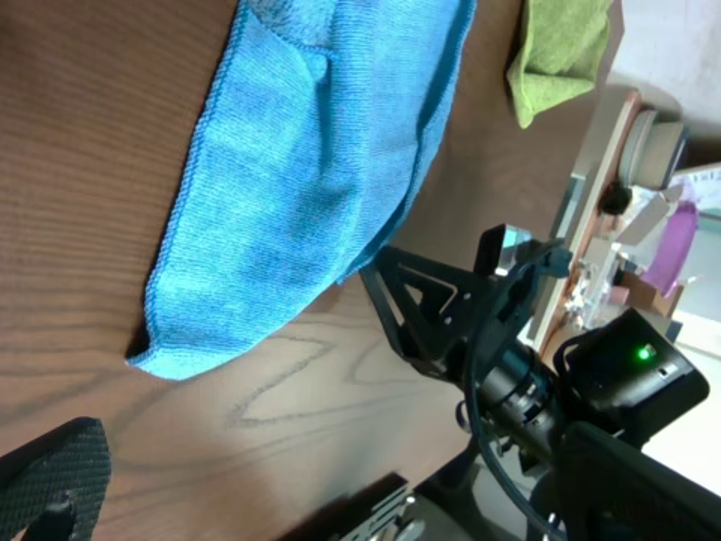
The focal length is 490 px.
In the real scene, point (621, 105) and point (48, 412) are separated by 51.2 in, point to point.
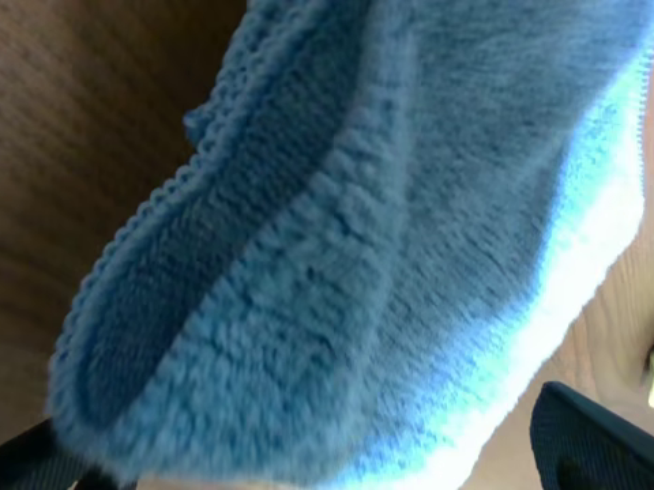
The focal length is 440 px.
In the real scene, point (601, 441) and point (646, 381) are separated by 23.3 in, point to point.
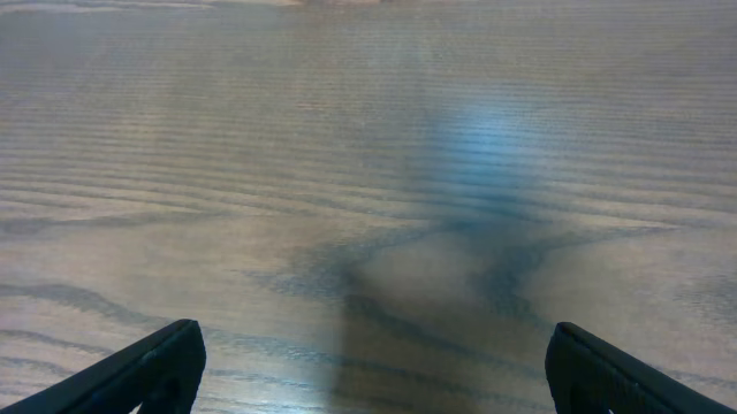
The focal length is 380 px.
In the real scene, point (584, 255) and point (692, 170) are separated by 3.3 in, point to point.
